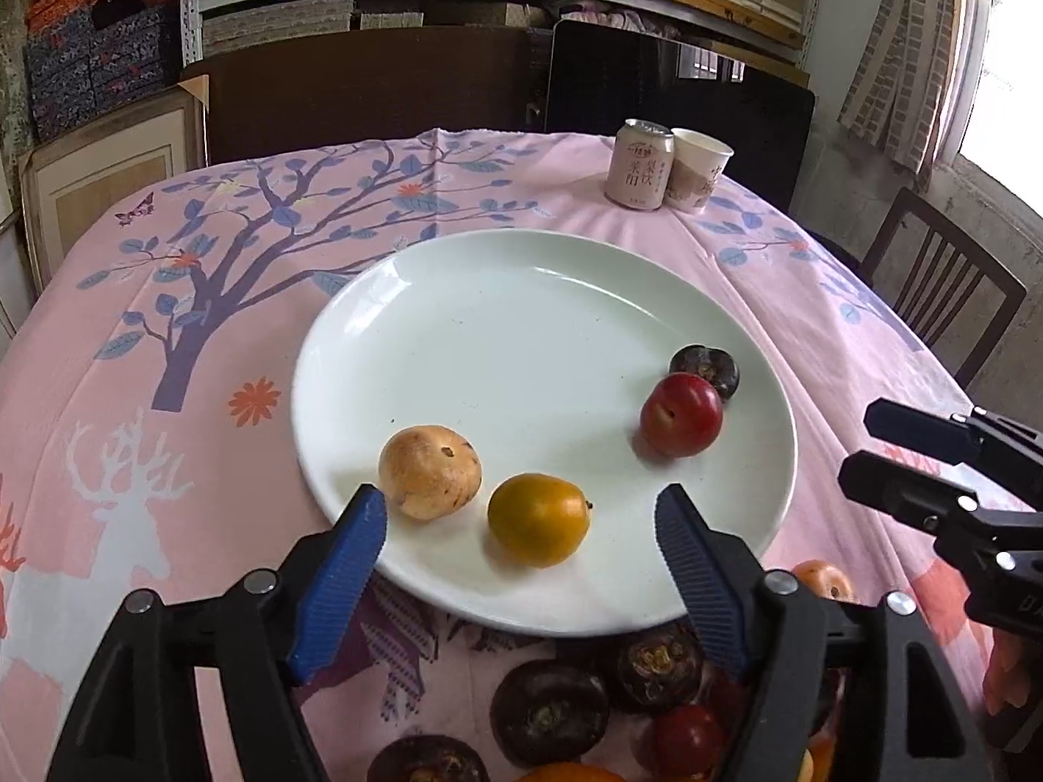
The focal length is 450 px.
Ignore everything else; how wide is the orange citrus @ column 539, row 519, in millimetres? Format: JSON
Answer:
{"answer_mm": 38}
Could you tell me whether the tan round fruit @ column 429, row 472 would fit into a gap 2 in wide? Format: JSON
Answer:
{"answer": true}
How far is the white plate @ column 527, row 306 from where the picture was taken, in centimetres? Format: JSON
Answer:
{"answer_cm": 29.0}
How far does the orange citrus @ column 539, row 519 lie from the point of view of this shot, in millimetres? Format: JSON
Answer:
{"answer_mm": 154}
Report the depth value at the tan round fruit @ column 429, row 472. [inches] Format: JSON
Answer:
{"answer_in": 6.3}
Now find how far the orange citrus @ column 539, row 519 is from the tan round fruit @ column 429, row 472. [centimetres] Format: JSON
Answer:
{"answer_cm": 4.3}
